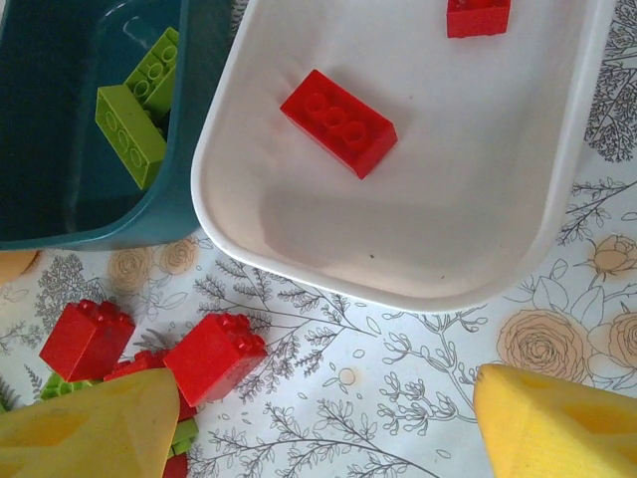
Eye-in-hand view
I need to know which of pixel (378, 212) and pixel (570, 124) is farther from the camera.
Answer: pixel (378, 212)
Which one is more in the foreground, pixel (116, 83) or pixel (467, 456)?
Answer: pixel (467, 456)
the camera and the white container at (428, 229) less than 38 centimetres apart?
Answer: yes
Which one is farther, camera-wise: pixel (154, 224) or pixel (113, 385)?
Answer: pixel (154, 224)
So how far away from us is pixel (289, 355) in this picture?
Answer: 22.2 centimetres
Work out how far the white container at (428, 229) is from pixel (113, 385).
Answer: 16.8 centimetres
